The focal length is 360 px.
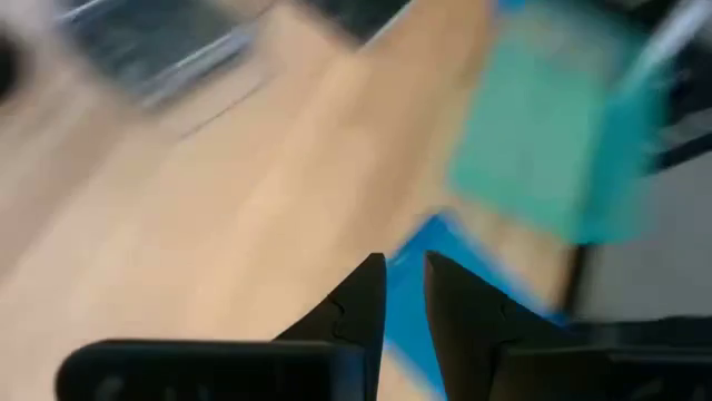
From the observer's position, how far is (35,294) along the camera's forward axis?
302 millimetres

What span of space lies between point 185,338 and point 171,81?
10.18 inches

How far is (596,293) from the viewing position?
389 millimetres

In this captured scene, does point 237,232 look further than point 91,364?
Yes

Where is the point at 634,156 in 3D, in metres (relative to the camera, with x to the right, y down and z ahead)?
(0.325, -0.057, 0.420)

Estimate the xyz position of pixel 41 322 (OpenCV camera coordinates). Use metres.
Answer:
(-0.264, 0.098, 0.297)

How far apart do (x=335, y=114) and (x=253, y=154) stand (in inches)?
4.01

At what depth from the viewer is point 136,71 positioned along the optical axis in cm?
37.2

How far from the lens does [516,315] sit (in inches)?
2.57

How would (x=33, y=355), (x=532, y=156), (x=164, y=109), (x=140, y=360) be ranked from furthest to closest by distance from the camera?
(x=532, y=156) > (x=164, y=109) > (x=33, y=355) > (x=140, y=360)

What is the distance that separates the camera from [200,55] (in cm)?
39.3

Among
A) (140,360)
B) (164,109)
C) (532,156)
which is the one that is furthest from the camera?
(532,156)

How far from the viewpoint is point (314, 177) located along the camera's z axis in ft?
1.242

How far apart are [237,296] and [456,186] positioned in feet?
0.842

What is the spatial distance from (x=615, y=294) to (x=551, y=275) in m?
0.073

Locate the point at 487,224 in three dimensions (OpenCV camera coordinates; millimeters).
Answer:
(143, 22, 399)

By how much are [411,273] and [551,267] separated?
0.164 metres

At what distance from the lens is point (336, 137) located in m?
0.397

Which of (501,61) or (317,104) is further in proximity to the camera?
(501,61)

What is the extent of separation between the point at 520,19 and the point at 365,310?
22.09 inches

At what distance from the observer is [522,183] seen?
0.420 m

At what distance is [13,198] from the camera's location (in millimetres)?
320
